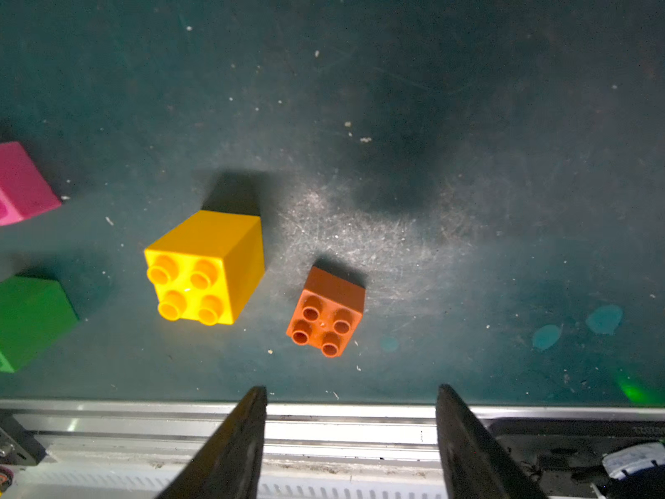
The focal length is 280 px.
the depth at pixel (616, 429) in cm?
About 17.0 centimetres
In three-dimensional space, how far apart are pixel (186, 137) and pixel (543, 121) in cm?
About 15.1 centimetres
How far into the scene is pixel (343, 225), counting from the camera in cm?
About 13.8 centimetres
